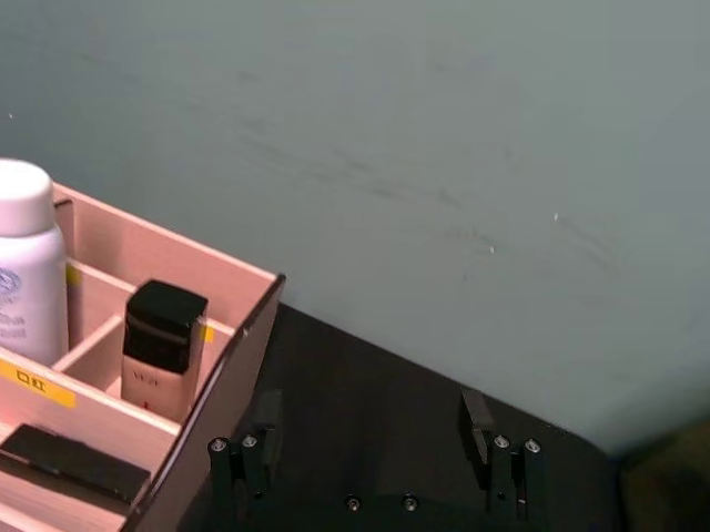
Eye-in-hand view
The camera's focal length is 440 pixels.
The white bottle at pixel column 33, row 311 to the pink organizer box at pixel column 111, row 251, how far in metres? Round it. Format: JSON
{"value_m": 0.09}
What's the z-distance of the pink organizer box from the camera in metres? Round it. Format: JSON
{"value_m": 0.33}
